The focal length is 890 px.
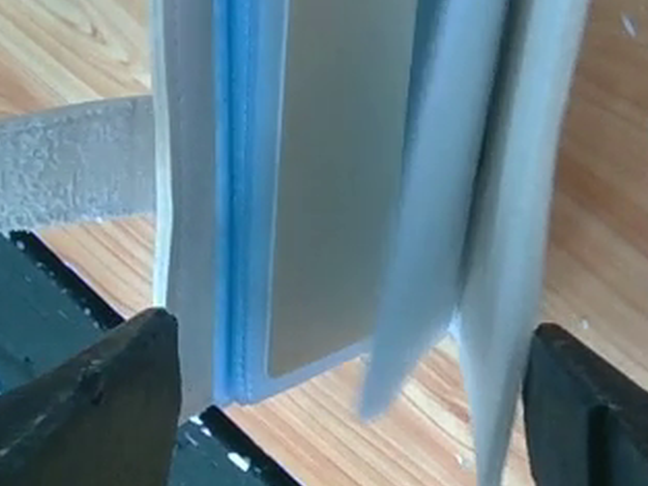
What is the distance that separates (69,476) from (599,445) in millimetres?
55

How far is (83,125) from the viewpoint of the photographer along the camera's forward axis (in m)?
0.13

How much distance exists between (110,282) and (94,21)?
0.272 feet

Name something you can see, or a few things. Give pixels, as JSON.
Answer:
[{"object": "cards", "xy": [234, 106]}]

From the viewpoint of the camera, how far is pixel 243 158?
5.73 inches

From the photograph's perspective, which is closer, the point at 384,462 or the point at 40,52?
the point at 384,462

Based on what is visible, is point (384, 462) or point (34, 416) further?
point (384, 462)

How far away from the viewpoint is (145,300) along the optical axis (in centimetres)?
28.6

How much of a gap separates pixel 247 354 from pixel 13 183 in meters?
0.05

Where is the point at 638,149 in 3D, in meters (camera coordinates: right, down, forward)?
(0.065, -0.019, 0.177)

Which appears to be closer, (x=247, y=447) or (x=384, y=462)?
(x=384, y=462)

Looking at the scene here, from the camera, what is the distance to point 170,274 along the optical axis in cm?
14.6

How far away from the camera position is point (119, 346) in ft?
0.41

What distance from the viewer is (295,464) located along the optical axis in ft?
0.86

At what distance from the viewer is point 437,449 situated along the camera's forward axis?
0.23m

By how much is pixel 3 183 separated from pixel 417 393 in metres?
0.13

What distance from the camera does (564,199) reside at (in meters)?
0.19

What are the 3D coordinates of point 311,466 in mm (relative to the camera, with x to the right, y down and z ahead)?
(-3, 65, 260)
